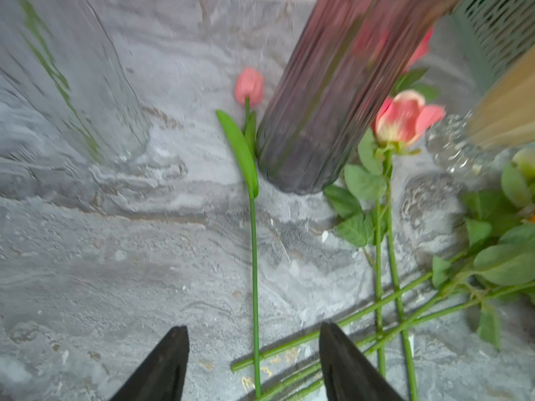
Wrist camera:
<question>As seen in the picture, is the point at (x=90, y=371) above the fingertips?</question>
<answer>no</answer>
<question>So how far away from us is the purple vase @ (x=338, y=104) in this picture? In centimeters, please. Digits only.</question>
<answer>15.7</answer>
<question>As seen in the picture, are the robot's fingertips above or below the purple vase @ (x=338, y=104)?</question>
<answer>below</answer>
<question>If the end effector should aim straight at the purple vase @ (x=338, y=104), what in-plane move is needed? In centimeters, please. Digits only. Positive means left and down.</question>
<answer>(-5.9, -7.6)</answer>
